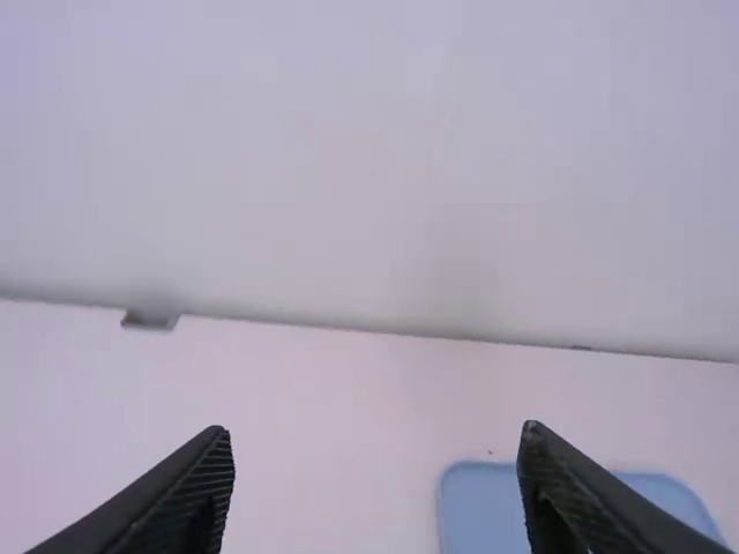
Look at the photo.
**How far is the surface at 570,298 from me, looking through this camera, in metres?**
0.580

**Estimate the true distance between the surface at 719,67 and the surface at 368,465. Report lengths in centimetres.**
49.4

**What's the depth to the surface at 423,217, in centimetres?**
50.8

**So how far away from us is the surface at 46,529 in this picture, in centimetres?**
37.7

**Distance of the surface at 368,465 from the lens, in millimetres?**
454

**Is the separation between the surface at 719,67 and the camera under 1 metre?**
yes

